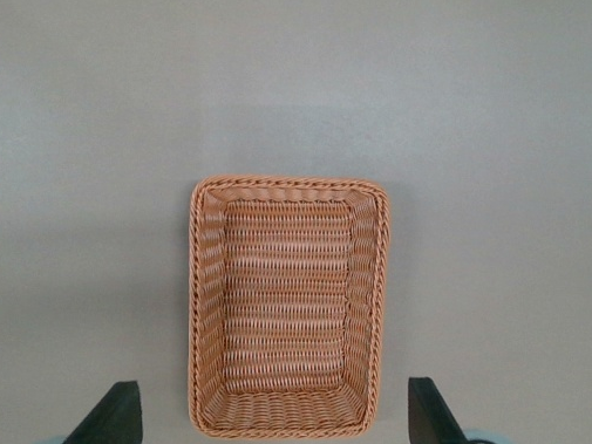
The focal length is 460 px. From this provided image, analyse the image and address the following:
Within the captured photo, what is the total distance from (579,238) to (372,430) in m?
0.41

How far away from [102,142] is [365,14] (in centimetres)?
37.9

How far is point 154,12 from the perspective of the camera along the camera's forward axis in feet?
1.89

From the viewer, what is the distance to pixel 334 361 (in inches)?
25.34

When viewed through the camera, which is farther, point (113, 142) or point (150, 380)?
point (150, 380)

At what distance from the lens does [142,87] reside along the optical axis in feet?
1.92

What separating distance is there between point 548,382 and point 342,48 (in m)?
0.56

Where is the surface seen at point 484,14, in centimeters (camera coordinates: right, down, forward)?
(24.8, -27.4, 58.8)

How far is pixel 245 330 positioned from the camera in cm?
63.3

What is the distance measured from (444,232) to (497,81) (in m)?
0.21

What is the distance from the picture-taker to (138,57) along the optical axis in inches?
22.88

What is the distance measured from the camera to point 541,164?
2.023 ft

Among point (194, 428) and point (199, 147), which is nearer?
point (199, 147)

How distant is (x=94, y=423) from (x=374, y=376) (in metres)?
0.52

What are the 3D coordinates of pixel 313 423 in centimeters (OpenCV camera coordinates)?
(2.4, 27.2, 60.9)

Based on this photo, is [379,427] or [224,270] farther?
[379,427]

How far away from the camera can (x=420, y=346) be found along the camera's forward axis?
0.65m

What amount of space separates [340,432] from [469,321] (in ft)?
0.78

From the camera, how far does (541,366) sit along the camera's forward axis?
65.6cm

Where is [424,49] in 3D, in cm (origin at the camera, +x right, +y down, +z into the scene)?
(17.0, -22.7, 59.2)

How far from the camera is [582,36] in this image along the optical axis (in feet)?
1.95
